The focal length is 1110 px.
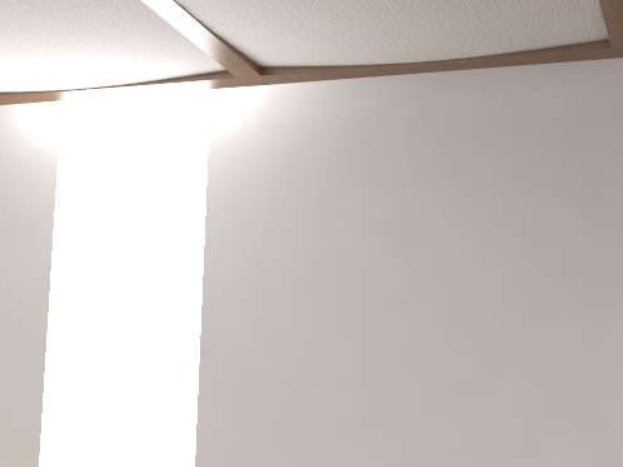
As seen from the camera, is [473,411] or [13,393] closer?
[473,411]

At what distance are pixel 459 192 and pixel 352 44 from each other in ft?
2.61

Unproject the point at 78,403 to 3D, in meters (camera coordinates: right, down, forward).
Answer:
(-1.02, 0.75, 4.99)

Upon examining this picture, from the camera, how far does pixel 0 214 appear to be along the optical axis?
5.01 m

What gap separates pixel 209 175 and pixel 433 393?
52.1 inches

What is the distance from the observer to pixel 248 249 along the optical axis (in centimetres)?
456

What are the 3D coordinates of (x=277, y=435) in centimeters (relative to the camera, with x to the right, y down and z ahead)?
(-13, 79, 436)

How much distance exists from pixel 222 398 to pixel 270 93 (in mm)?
1267

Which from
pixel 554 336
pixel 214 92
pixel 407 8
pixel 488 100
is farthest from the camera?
pixel 214 92

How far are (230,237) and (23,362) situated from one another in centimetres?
105

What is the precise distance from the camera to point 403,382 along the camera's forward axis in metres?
4.22

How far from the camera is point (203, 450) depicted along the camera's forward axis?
4.46 meters

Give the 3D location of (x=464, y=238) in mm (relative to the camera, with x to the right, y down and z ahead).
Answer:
(590, 18, 4252)

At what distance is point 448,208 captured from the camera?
4.30 m

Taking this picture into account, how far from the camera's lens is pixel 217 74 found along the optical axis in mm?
4312

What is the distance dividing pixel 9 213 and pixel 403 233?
178cm

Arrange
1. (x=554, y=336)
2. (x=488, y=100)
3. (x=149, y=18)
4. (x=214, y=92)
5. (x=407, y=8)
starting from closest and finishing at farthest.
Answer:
(x=407, y=8)
(x=149, y=18)
(x=554, y=336)
(x=488, y=100)
(x=214, y=92)

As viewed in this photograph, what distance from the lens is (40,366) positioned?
189 inches

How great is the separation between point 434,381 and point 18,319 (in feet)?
6.06

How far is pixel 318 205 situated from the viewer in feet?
14.7

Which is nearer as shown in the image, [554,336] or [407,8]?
[407,8]

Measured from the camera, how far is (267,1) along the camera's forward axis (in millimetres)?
3511

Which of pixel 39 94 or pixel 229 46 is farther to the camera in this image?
pixel 39 94
